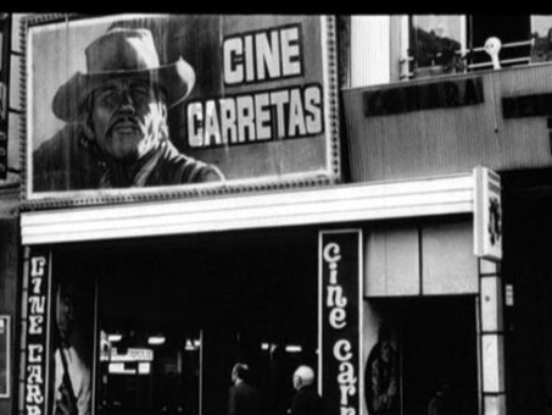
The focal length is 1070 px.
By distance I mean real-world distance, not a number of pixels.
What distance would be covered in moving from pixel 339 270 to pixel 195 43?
13.0 feet

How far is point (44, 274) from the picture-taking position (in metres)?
16.5

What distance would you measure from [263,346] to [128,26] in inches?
217

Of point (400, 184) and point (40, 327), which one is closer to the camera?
point (400, 184)

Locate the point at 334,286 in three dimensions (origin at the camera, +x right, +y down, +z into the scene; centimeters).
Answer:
(78, 105, 1435)

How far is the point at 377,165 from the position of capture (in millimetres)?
14395

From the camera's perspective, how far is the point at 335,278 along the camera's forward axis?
14.4 meters

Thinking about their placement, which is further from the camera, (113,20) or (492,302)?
(113,20)

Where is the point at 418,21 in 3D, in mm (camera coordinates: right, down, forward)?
(1901, -2480, 14343)

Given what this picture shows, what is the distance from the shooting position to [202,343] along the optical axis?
56.7 feet

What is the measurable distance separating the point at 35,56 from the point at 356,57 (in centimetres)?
533

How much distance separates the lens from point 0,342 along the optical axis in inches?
659

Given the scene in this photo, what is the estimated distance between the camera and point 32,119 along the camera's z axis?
661 inches

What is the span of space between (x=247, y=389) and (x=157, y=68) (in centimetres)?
518

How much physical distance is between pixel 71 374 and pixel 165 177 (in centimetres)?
343

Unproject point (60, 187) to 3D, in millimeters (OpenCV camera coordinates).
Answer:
(-3351, -313, 16525)

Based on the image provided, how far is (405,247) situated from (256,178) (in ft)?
7.75

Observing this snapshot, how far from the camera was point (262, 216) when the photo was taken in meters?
14.8

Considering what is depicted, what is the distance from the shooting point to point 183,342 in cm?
1748

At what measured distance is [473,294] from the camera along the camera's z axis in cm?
1368

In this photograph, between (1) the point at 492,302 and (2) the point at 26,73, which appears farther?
(2) the point at 26,73
